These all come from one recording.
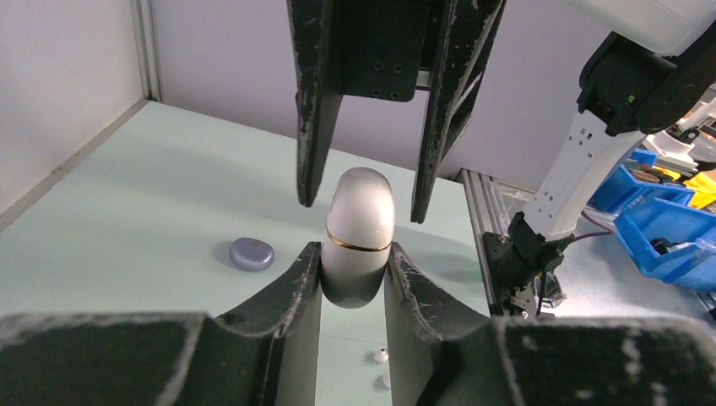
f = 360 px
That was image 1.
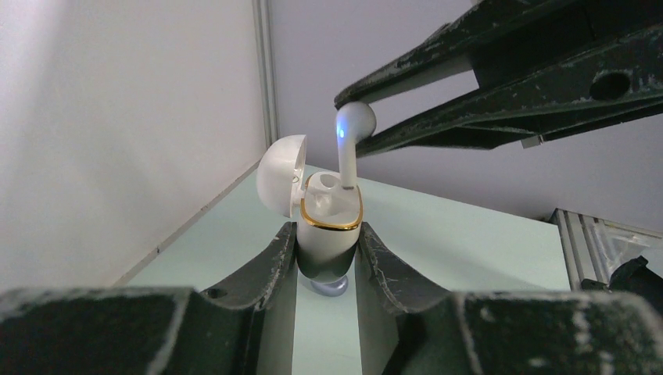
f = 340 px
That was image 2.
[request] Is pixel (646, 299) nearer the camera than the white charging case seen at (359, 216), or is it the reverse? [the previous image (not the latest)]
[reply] Going with the white charging case seen at (359, 216).
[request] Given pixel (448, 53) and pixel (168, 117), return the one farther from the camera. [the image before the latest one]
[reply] Looks like pixel (168, 117).
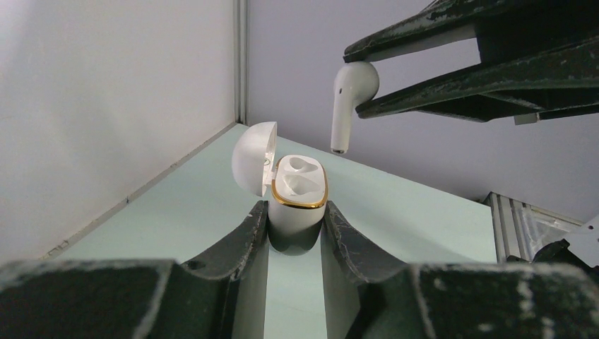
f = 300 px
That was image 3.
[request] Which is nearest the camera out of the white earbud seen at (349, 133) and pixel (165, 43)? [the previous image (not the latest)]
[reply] The white earbud seen at (349, 133) is closer.
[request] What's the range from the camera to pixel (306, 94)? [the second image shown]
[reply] Roughly 84.4 cm.
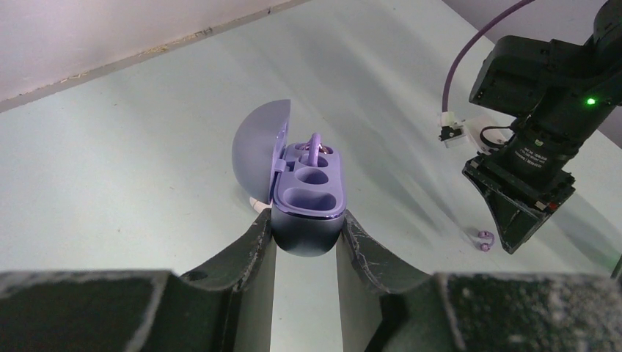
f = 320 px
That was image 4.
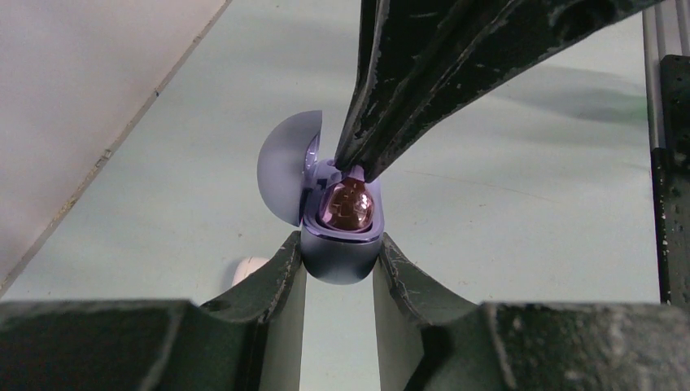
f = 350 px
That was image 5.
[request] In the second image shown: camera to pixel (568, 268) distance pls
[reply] Somewhere near 61.9 cm.
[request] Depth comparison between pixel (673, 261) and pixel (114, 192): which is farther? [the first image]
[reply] Pixel (673, 261) sits farther back.
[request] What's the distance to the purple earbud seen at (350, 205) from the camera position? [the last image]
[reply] Depth: 11.3 cm.
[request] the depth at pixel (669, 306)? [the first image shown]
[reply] About 71.9 cm from the camera.
